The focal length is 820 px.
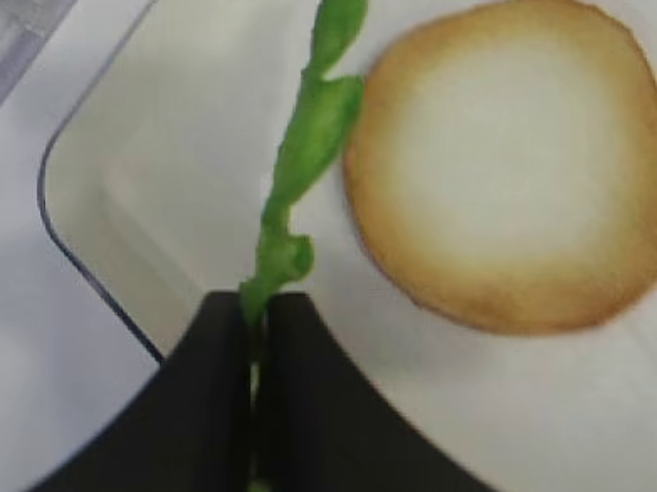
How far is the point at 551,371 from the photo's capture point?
24.7 cm

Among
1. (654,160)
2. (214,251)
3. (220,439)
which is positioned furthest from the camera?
(214,251)

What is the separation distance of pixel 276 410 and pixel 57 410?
8.77 inches

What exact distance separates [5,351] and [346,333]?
14.0 cm

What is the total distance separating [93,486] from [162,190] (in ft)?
0.771

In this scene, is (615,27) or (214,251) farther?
(214,251)

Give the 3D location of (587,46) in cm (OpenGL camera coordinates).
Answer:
(7.3, 5.6, -23.4)

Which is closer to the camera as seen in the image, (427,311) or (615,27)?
(615,27)

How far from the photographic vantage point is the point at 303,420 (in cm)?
8.5

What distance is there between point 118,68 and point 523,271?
6.08 inches

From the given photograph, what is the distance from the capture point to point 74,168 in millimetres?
296

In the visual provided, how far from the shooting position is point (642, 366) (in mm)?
239

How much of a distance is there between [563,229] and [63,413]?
0.189 meters

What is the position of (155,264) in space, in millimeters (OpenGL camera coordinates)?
(-63, -7, -295)

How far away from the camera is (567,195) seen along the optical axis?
23.3 centimetres

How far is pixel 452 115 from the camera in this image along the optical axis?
9.65 inches

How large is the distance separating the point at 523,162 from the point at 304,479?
178 mm

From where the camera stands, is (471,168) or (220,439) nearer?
(220,439)

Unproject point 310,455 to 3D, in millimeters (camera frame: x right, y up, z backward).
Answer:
(-2, -19, -78)

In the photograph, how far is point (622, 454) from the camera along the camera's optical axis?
0.784ft

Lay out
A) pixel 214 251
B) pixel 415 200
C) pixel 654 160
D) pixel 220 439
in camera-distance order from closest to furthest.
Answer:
pixel 220 439 < pixel 654 160 < pixel 415 200 < pixel 214 251

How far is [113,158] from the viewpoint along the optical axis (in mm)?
305

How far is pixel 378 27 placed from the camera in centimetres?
27.3
